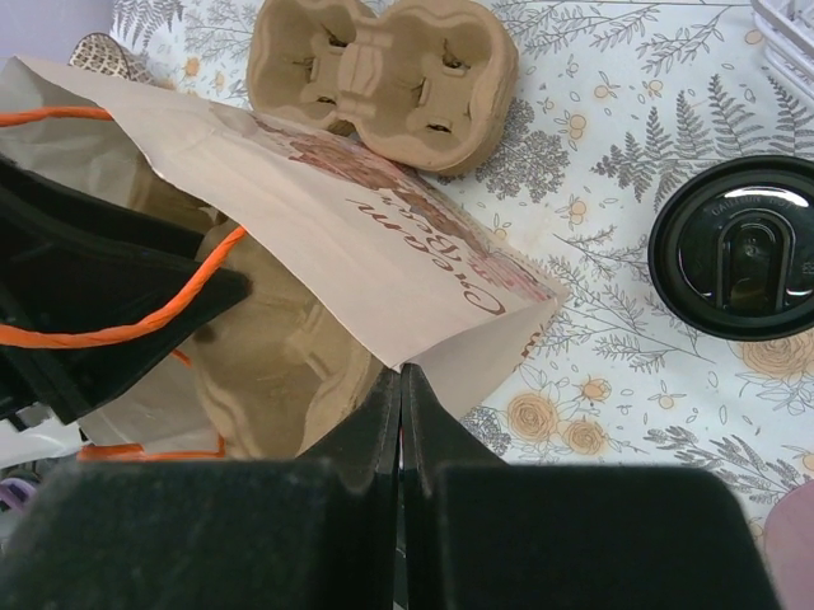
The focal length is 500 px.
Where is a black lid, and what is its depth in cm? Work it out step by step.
Pixel: (733, 235)
Edges: (731, 162), (731, 338)
Span in pixels = 338 - 162 = 176 px
True span ≈ 8.5 cm
Distance = focal length × true span / span in pixels = 500 × 8.5 / 176 = 24.1 cm
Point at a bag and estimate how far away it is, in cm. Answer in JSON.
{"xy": [405, 276], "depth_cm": 18.7}
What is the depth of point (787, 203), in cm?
21.9
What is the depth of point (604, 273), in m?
0.356
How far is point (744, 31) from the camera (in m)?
0.300
